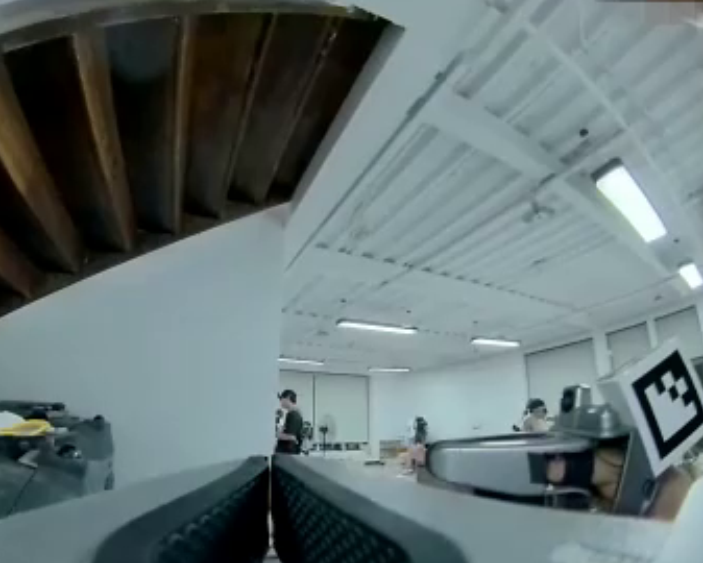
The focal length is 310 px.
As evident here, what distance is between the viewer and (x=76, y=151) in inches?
28.83

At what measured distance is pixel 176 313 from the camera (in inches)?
58.04

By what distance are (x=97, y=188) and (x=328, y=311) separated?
3568 mm

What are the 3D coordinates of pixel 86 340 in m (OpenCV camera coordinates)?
(-1.268, 0.284, 1.164)

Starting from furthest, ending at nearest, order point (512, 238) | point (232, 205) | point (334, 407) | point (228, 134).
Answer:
point (334, 407) → point (512, 238) → point (232, 205) → point (228, 134)

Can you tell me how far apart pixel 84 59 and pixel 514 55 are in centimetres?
173.5

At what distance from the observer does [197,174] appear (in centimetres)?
135.9

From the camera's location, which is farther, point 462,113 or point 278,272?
point 278,272

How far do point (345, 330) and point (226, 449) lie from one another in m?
2.855

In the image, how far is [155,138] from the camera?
947mm

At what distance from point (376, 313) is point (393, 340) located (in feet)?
1.806

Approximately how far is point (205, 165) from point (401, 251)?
2.048 meters

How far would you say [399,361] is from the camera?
5.350m

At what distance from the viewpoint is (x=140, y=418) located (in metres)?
1.218

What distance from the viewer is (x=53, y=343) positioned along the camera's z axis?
1067mm

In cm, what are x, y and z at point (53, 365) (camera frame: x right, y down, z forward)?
(-139.5, 39.9, 104.0)

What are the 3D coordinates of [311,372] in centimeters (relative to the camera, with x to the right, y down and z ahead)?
(-62.1, 149.7, 502.7)

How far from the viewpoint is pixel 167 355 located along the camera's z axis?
1391mm

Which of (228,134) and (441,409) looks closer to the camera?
(228,134)

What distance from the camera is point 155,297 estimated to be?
1.426 m

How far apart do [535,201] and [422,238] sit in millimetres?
1055

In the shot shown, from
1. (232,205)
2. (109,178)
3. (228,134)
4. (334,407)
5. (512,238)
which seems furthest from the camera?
(334,407)
